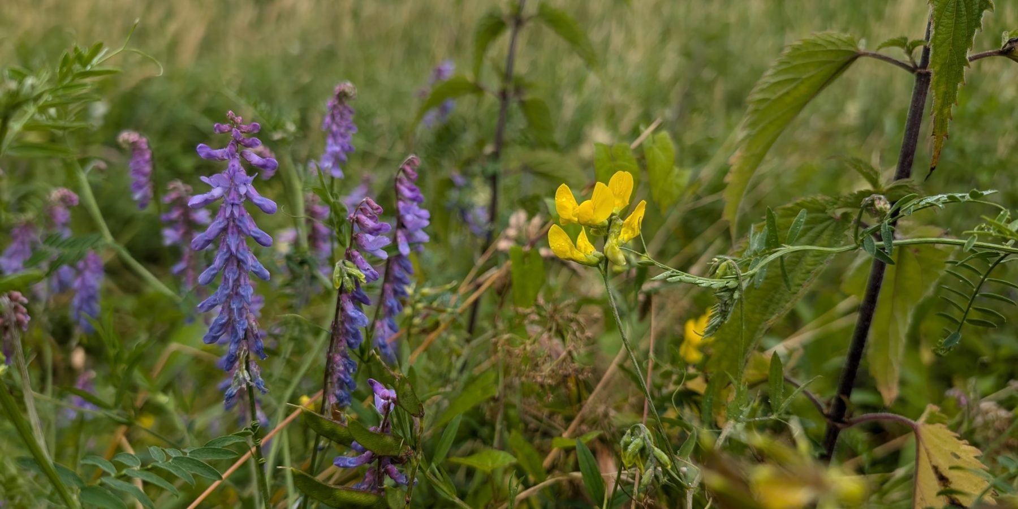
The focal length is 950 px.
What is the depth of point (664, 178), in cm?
42.1
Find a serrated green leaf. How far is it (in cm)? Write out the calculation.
Location: (783, 104)
Edge pixels: (724, 216), (832, 33)
Size in the image = √((832 − 724)² + (216 − 33)²) = 212 px
Actual size ≈ 8.3 cm
Distance from the camera = focal length × actual size / size in the image = 950 × 8.3 / 212 = 37.2 cm
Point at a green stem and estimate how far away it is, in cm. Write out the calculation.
Location: (634, 358)
Edge pixels: (600, 267), (673, 462)
Size in the image = √((673 − 600)² + (462 − 267)²) = 208 px
Actual size ≈ 6.8 cm
Distance from the camera = focal length × actual size / size in the image = 950 × 6.8 / 208 = 31.1 cm
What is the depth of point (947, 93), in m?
0.318
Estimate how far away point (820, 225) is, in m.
0.363
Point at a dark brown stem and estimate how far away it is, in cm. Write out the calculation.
Location: (878, 264)
Edge pixels: (829, 460), (930, 17)
Size in the image = √((930 − 829)² + (460 − 17)²) = 454 px
Actual size ≈ 17.0 cm
Distance from the camera = focal length × actual size / size in the image = 950 × 17.0 / 454 = 35.6 cm
